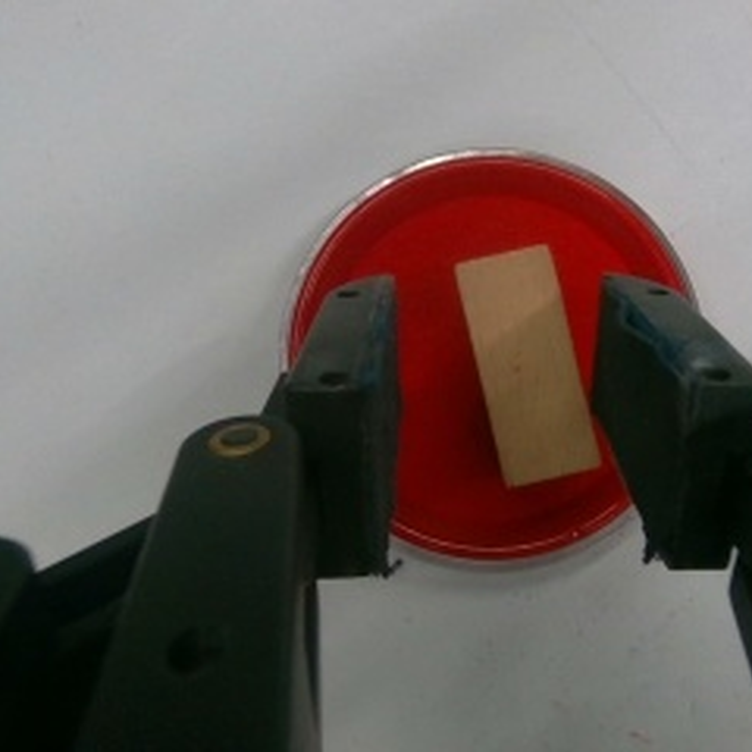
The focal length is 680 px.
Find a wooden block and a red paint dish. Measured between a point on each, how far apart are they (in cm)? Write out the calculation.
Wooden block: at (509, 280), depth ≈ 10.3 cm
Red paint dish: at (477, 205), depth ≈ 13.2 cm
Offset in the image plane ≈ 1.9 cm
Depth offset = 13.2 - 10.3 = 2.9 cm
Straight-line distance = √(offset in the image plane² + depth offset²) = √(1.9² + 2.9²) = 3.5 cm
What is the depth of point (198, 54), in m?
0.15
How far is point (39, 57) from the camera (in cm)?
15.1
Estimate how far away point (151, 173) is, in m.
0.15
